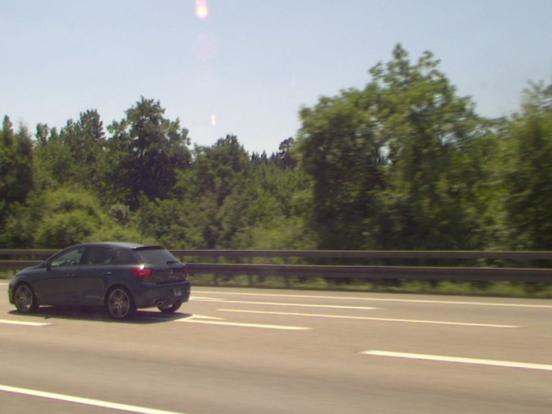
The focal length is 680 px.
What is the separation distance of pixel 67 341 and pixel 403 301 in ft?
29.6

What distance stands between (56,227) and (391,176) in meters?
15.7

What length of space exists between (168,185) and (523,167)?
6015 cm

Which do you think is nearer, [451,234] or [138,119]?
[451,234]

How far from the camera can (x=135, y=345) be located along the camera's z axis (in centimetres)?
950

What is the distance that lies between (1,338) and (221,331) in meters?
3.47

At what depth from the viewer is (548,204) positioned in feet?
70.7

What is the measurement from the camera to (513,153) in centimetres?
2290

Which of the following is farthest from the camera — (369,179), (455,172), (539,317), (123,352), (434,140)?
(434,140)

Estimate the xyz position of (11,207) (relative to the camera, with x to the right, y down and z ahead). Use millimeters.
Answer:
(-13895, -7, 34511)

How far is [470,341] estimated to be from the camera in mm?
10067

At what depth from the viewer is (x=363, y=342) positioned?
32.7 ft

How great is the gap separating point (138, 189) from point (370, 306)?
203 feet

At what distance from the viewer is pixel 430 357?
8.77 meters

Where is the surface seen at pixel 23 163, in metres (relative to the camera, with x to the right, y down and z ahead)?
(-13.62, -2.23, 35.71)

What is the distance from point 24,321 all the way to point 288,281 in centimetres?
998

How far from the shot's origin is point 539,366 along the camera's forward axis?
322 inches

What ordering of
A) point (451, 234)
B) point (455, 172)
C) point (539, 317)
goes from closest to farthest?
point (539, 317) < point (451, 234) < point (455, 172)

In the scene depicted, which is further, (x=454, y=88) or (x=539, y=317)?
(x=454, y=88)

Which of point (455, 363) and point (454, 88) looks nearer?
point (455, 363)

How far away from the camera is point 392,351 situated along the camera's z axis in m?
9.24

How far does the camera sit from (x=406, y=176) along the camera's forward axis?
80.8 ft

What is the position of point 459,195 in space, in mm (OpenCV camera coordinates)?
(6807, -375, 26059)
